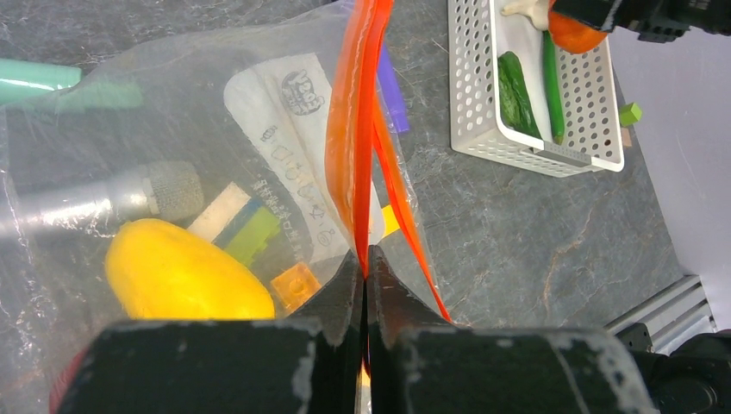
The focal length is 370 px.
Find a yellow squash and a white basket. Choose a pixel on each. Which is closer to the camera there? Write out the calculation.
Yellow squash: pixel (176, 278), depth: about 21.4 cm
White basket: pixel (488, 34), depth: about 38.8 cm
Compare the depths: 21.4 < 38.8
Closer: yellow squash
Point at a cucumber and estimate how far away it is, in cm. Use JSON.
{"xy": [554, 84], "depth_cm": 52.5}
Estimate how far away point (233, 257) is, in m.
0.271
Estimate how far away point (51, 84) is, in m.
0.245
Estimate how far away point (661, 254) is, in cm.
59.9
